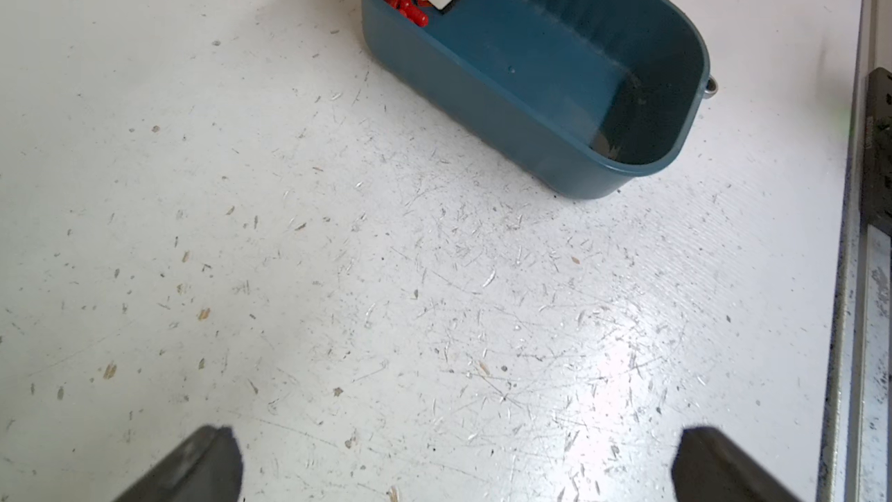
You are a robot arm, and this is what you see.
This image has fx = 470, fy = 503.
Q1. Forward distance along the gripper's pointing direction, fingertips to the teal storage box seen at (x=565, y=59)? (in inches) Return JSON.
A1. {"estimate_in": 12.8}

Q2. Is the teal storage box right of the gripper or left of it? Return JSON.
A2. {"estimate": "right"}

